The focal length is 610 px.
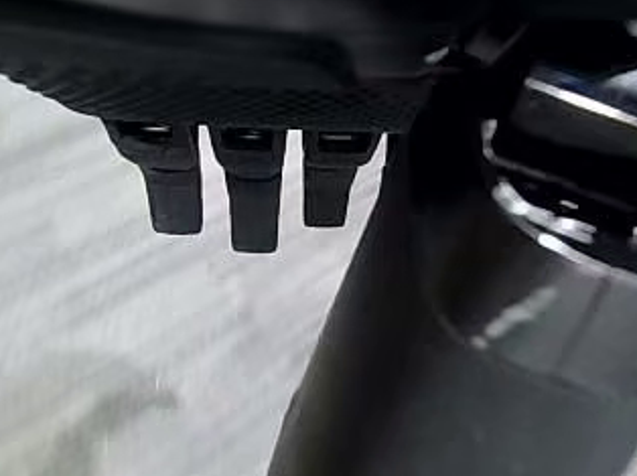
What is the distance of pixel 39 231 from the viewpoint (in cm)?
62.6

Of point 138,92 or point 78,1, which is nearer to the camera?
point 78,1

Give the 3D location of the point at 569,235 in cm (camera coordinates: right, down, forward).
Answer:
(2.5, 0.0, 6.2)

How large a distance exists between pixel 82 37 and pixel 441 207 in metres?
0.041

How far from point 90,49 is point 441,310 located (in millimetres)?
46

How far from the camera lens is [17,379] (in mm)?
589

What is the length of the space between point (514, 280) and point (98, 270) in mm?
620

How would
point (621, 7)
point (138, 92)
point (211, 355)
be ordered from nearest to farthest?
point (621, 7) < point (138, 92) < point (211, 355)

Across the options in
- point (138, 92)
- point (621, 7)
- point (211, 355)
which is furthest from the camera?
point (211, 355)

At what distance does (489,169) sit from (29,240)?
0.635 m

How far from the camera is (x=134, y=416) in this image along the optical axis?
1.998 feet

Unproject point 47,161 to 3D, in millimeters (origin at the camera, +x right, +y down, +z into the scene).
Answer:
(-280, -80, 643)

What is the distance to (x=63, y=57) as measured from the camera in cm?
6.6

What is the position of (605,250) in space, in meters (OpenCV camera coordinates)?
(0.029, 0.001, 0.061)

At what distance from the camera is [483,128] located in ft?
0.212

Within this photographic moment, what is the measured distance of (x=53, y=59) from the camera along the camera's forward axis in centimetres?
6.8

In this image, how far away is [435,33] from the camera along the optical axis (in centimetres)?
5.8

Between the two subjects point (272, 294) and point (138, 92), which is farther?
point (272, 294)

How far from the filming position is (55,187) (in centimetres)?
63.9

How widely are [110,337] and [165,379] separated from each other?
0.069 m

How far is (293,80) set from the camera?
0.068m

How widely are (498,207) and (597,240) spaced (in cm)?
1.1
